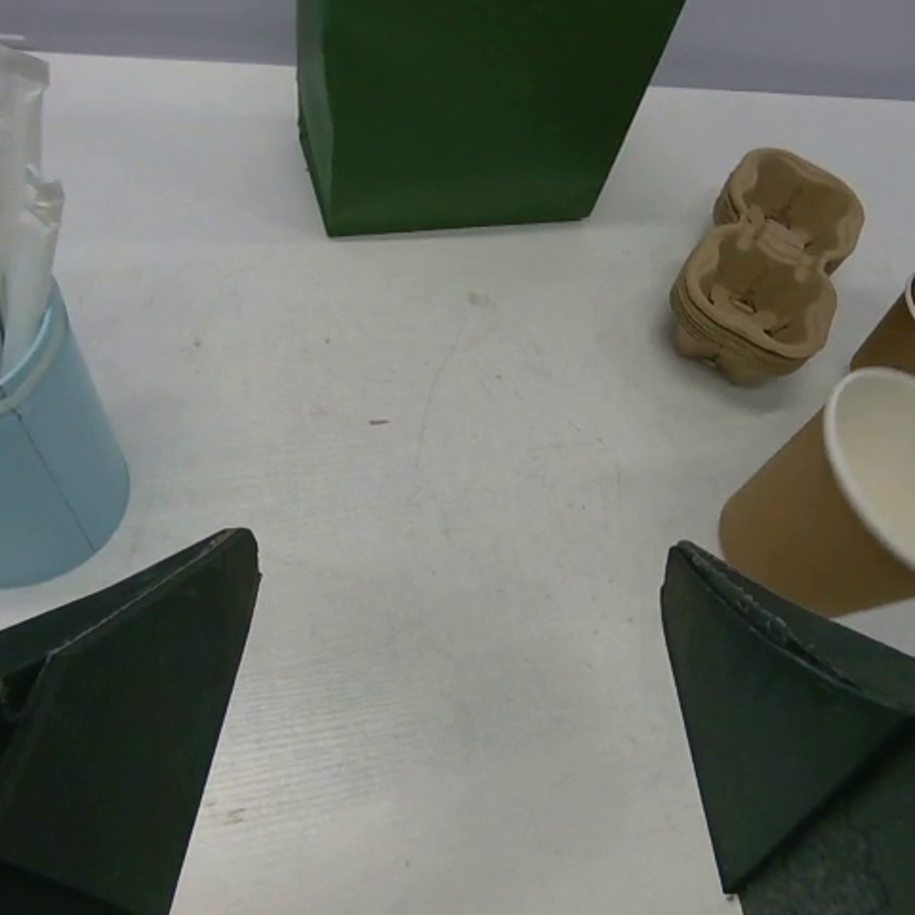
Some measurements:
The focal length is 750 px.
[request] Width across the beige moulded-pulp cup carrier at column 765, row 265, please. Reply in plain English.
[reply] Just about 4.1 in.
